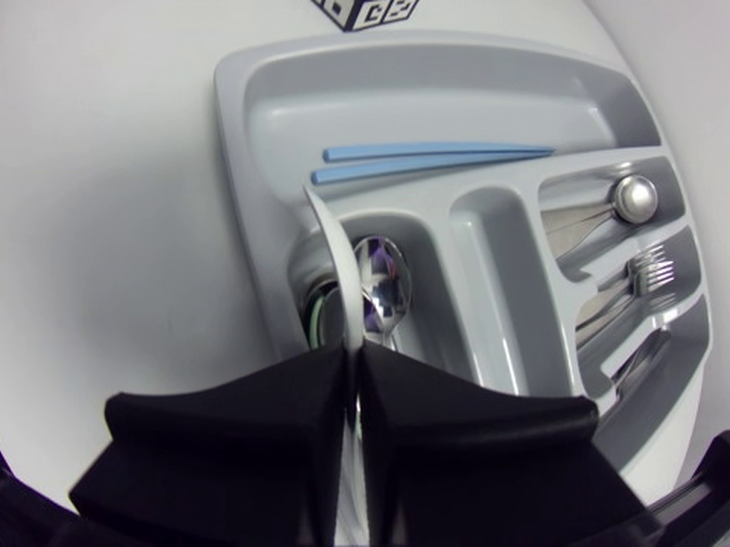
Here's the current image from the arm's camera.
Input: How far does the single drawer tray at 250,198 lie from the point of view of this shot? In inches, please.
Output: Estimated at 4.7 in.
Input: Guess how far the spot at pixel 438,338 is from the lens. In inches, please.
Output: The spot at pixel 438,338 sits about 5.7 in away.
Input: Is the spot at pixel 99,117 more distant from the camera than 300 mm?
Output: Nope.
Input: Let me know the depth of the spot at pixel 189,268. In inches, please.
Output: About 5.4 in.
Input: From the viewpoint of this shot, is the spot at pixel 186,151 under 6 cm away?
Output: Nope.
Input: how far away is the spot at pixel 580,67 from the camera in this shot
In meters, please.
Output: It's roughly 0.193 m from the lens.
